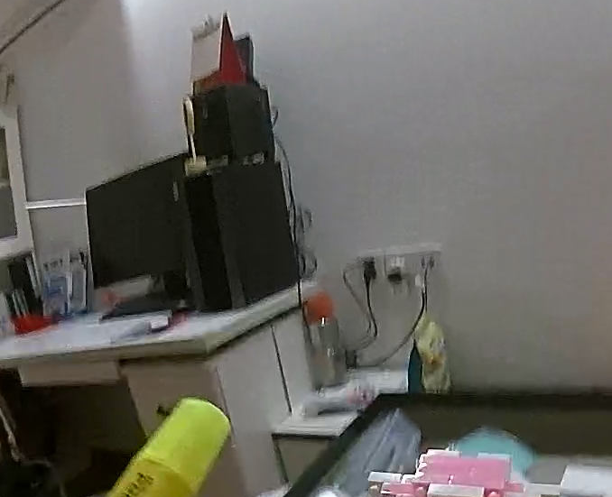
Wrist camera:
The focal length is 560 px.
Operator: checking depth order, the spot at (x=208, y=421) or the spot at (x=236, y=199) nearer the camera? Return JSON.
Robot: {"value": "spot at (x=208, y=421)"}
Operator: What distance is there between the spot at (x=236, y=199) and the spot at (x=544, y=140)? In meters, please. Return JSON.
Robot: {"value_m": 0.78}
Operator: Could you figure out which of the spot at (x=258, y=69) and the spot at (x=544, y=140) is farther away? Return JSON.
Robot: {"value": "spot at (x=258, y=69)"}
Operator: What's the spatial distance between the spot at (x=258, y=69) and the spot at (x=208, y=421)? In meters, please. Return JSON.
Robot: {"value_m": 1.62}
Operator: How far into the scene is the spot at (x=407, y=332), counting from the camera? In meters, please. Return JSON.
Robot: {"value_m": 1.53}
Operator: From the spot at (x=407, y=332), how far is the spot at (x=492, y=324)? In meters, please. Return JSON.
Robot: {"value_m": 0.24}
